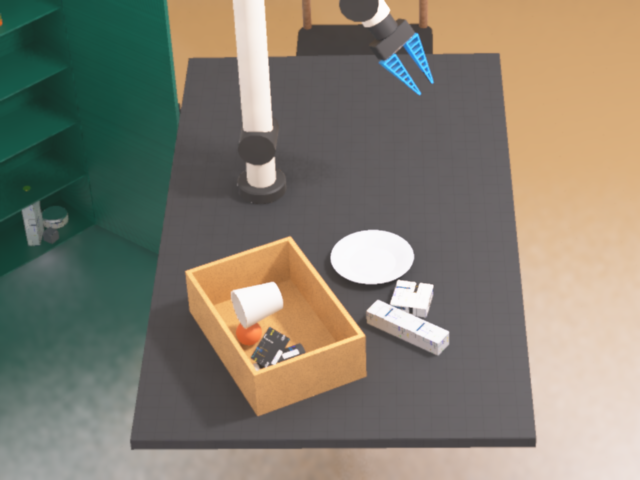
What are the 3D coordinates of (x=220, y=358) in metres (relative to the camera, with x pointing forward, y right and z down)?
(3.835, -0.220, 0.262)

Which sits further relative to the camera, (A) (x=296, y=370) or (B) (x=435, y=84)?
(B) (x=435, y=84)

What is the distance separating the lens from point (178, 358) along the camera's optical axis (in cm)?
384.1

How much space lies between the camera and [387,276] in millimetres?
4016

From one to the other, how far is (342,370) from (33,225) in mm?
2061

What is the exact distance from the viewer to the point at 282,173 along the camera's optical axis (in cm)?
429.1

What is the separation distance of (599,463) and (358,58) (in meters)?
1.295

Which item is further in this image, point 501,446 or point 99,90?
point 99,90

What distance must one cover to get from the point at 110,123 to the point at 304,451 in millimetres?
1211

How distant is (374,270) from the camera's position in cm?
404.1

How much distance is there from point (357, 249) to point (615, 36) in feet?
8.629

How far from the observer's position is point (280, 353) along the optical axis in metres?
3.762

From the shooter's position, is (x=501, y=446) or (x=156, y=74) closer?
(x=501, y=446)

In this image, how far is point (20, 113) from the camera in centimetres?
542.7

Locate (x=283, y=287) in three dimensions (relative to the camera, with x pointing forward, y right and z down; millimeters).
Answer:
(4008, -84, 110)

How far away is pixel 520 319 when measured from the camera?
389.8 centimetres

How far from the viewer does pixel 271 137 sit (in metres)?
4.153
